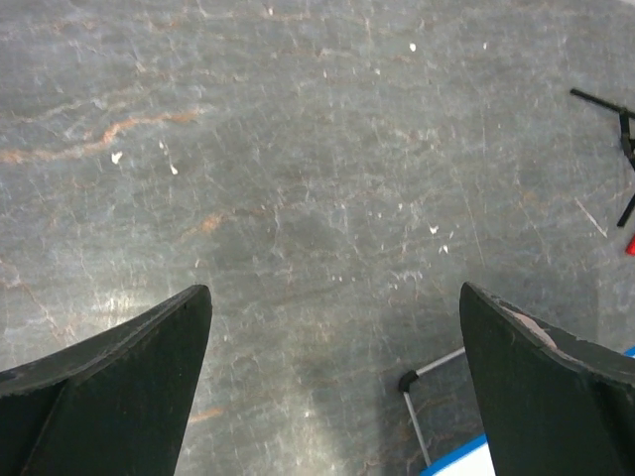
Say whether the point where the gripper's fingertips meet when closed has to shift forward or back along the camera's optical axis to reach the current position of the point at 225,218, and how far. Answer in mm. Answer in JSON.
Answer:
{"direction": "forward", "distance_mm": 249}

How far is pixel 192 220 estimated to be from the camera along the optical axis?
15.36 inches

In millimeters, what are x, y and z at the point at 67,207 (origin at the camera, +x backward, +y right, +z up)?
(-364, -206, 25)

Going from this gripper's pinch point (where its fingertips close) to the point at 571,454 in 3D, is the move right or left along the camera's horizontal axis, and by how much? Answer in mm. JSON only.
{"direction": "right", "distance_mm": 41}

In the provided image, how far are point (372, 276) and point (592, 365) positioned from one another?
359 mm

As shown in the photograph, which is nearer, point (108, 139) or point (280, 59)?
point (108, 139)

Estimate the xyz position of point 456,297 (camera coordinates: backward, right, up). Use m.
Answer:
(-0.460, 0.152, -0.065)

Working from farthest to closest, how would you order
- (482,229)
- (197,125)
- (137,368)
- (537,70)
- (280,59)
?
(537,70), (482,229), (280,59), (197,125), (137,368)

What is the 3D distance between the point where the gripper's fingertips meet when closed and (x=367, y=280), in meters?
0.288

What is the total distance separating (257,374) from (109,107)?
0.269 m

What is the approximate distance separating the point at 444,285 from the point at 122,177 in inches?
13.07

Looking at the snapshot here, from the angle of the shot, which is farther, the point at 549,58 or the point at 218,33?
the point at 549,58

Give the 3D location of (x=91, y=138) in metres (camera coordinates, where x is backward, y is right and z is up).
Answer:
(-0.373, -0.191, 0.085)

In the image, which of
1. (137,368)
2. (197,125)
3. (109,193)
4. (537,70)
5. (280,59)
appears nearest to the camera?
(137,368)

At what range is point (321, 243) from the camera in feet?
1.384

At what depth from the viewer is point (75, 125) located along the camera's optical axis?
0.370 m

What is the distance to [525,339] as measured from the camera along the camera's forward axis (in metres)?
0.093

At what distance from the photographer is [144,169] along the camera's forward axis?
38.2cm

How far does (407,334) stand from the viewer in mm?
440

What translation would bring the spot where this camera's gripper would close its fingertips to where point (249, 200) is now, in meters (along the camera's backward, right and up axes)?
(-0.256, -0.069, 0.054)

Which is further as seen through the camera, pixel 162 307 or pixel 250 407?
pixel 250 407

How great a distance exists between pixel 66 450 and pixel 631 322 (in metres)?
0.644

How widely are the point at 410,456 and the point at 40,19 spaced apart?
1.724 ft

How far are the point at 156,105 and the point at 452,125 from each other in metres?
0.308

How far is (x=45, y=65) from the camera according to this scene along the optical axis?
0.367 metres

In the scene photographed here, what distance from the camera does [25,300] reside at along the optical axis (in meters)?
0.350

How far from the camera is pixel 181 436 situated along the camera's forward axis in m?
0.123
